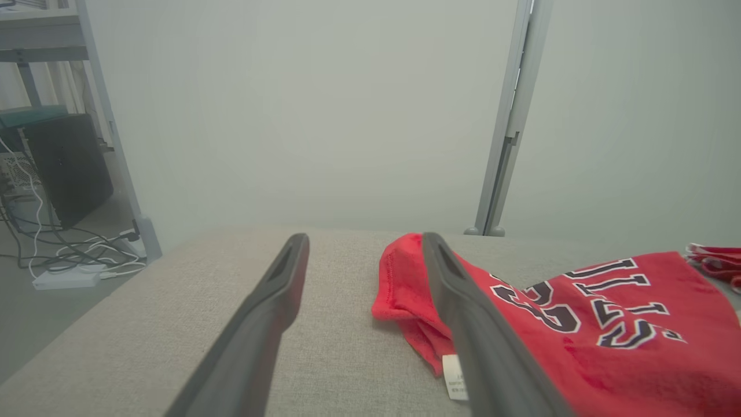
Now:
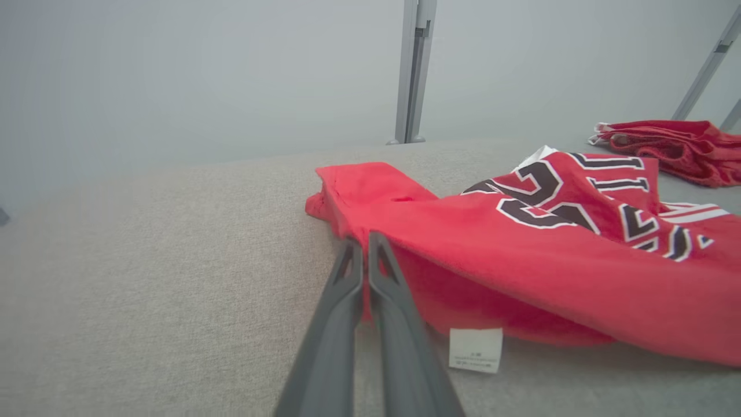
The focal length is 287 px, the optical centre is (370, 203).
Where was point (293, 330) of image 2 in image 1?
[382, 375]
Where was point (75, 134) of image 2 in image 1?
[226, 188]
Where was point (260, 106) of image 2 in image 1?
[362, 186]
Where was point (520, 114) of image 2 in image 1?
[610, 221]
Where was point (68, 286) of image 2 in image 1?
[226, 303]
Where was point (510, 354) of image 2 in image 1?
out of view
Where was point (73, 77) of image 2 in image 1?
[238, 150]
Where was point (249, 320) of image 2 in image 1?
[350, 358]
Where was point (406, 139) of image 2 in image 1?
[485, 229]
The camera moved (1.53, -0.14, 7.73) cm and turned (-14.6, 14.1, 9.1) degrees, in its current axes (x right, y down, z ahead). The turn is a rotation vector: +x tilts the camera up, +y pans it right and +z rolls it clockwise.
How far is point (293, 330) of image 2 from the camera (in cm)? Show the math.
In image 1: (382, 375)
Lens distortion: small
Corrected for the turn = (382, 375) rotated by (14.6, -14.1, -9.1) degrees = (332, 290)
Shift in y = 290 - 330 = -40 px
Pixels from centre = 290 - 203 = 87 px
Depth = (focal length * move down - pixels from centre * move ahead) / shift = (287 * (-0.14) - 87 * 7.73) / (-40) = (-40.18 - 672.51) / (-40) = -712.69 / (-40) = 17.8 cm
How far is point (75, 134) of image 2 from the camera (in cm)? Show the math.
In image 1: (226, 188)
Lens distortion: too large to triangulate
Depth by eye ~ 51.6 cm
